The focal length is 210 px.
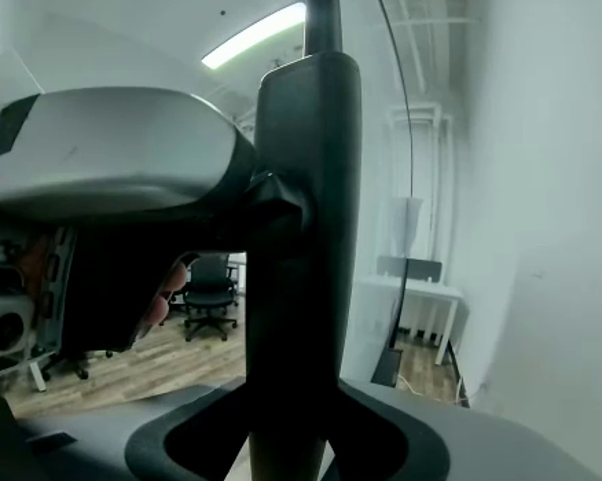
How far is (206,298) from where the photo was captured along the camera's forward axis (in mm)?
2039

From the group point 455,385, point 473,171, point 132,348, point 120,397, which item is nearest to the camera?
point 120,397

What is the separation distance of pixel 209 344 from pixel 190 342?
209mm

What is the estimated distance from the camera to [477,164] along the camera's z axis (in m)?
1.867

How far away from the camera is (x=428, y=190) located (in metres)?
2.399

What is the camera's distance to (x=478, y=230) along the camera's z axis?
5.738ft

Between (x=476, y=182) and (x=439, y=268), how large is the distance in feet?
3.528

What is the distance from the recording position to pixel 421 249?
240.6 centimetres

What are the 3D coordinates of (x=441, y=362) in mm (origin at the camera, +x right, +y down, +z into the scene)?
(1474, 1199, 1677)

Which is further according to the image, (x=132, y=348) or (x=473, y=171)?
(x=473, y=171)

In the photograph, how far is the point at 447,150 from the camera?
7.594 ft

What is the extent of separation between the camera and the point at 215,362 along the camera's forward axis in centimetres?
156.5

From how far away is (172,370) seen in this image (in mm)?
1339

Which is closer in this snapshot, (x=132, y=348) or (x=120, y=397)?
(x=120, y=397)

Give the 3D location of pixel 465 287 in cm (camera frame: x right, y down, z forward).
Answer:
(180.0, 46.0, 189.7)

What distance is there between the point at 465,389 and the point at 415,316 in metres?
1.208

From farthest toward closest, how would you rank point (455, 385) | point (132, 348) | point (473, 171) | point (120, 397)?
point (473, 171)
point (132, 348)
point (455, 385)
point (120, 397)

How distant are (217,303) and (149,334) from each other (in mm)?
902

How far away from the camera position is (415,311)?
2315 mm

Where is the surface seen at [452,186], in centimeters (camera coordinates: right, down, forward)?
(183.8, -71.0, 223.1)

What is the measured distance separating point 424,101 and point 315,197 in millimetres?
3111

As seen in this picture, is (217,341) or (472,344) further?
(217,341)

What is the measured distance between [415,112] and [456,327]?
2632 millimetres
